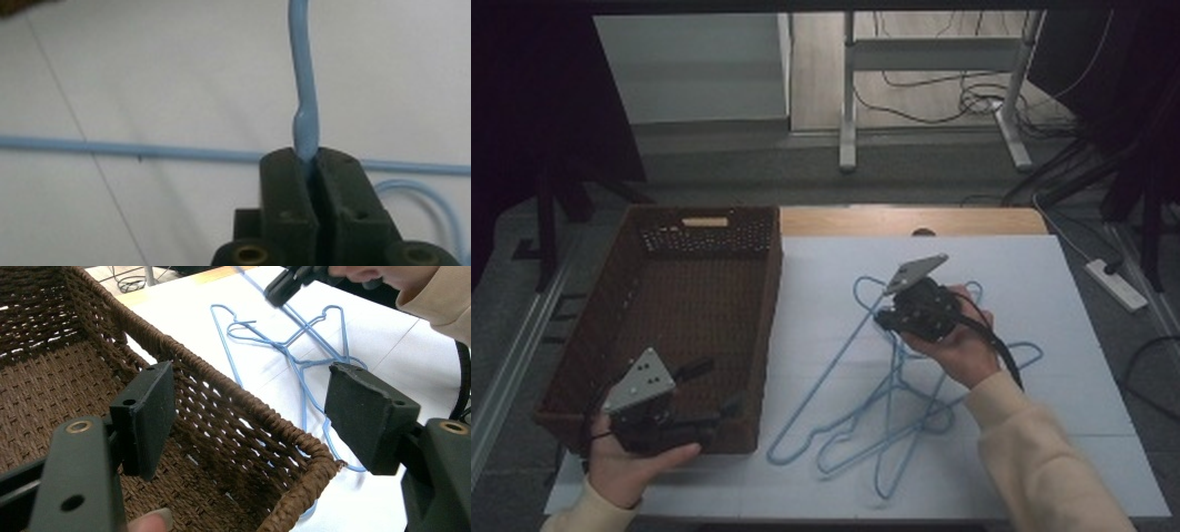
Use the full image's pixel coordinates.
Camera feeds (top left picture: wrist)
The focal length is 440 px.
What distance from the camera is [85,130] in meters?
0.212

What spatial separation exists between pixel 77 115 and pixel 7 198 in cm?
4.8

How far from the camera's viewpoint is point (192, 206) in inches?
7.73

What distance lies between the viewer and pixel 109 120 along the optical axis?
215 millimetres

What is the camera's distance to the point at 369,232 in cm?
7.5

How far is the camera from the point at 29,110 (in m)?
0.215

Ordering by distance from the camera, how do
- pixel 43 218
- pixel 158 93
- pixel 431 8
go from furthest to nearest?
pixel 431 8 → pixel 158 93 → pixel 43 218

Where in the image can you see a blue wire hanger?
(305, 75)

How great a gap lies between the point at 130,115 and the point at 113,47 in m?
0.041

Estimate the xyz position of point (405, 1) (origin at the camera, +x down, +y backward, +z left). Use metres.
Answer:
(-0.077, -0.256, -0.100)

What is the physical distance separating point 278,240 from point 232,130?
0.460 ft

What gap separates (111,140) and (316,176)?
0.133 meters

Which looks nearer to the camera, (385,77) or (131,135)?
(131,135)

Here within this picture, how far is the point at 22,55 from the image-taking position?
22.9cm

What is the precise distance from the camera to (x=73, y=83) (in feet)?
0.730

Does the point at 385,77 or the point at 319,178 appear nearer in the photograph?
the point at 319,178

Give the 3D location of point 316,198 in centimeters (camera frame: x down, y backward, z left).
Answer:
(1.5, -9.7, -1.8)

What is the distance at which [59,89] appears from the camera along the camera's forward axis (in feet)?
0.724
